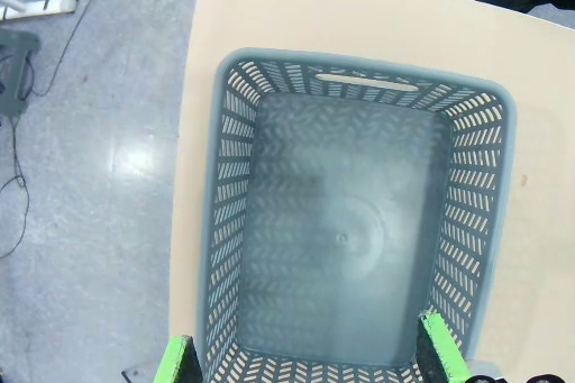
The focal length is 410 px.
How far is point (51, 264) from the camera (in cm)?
134.9
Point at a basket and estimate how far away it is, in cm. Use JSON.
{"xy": [358, 172], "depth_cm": 40.1}
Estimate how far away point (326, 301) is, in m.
0.423
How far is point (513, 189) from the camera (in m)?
0.403
